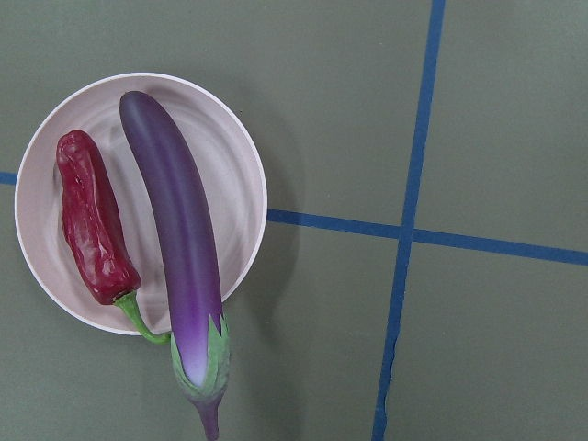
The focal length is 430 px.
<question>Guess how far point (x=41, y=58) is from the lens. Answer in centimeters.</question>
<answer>around 36.6cm</answer>
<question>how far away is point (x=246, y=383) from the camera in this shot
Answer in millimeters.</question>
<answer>around 342mm</answer>
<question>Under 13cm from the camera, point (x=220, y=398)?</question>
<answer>no</answer>
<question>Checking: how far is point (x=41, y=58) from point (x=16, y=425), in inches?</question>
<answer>around 12.4in</answer>
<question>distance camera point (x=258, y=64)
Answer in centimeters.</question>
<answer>around 34.6cm</answer>
